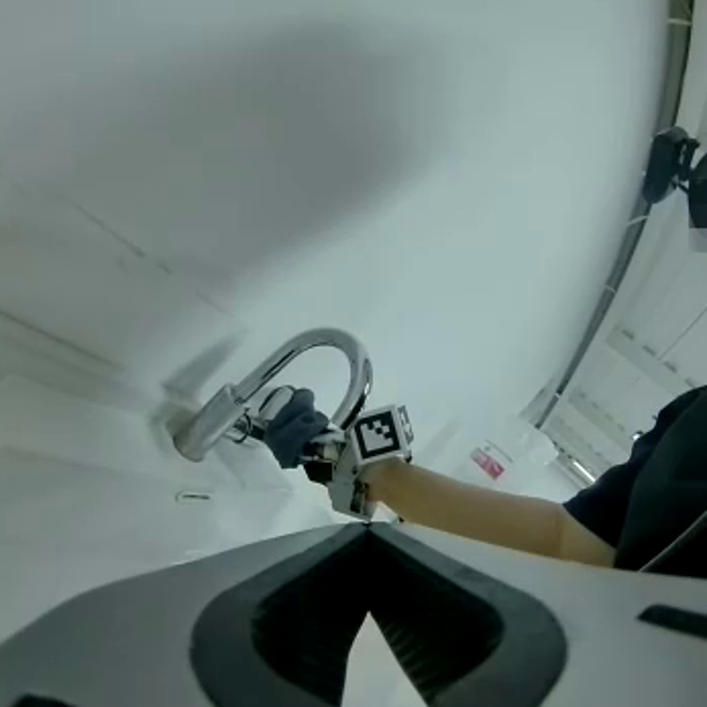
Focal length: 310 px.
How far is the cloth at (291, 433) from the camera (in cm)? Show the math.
Actual size ~ 8.9 cm
Endpoints: (273, 455), (314, 408)
Size in pixels = sqrt((314 - 273)**2 + (455 - 408)**2) = 62 px
Distance from the camera = focal length * actual size / size in pixels = 310 * 8.9 / 62 = 44.5 cm
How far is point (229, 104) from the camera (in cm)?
22.5
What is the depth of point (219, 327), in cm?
37.7
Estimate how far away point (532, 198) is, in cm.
64.1
